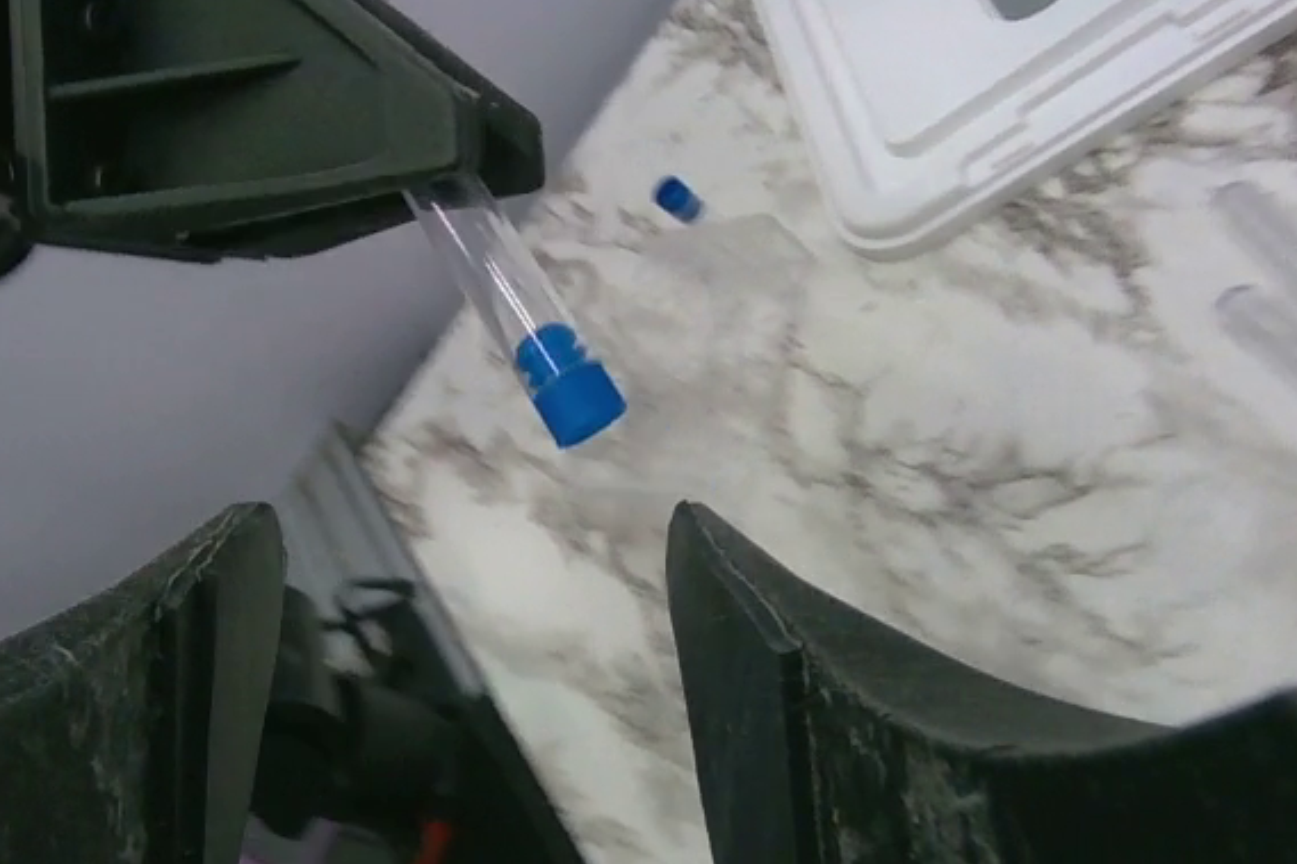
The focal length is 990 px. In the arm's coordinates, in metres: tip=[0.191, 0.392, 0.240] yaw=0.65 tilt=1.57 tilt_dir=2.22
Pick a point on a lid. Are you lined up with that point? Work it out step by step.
Lid: pixel (1108, 10)
Where the gripper would land, going straight down: (1054, 838)
Offset right in the image ≈ 0.121 m
Offset up in the image ≈ 0.256 m
Image right, in the arm's axes = (cos(yaw), sin(yaw)) = (cos(0.65), sin(0.65)) = (0.796, 0.605)
Image up, in the arm's axes = (-sin(yaw), cos(yaw)) = (-0.605, 0.796)
Move = offset right * image right + offset up * image up = 0.121 * (0.796, 0.605) + 0.256 * (-0.605, 0.796) = (-0.059, 0.277) m
Goal = tip + move = (0.191, 0.392) + (-0.059, 0.277) = (0.132, 0.669) m
Distance to move = sqrt((-0.059)^2 + 0.277^2) = 0.283 m
Lined up (within 0.02 m)? 0.283 >= 0.02, so no
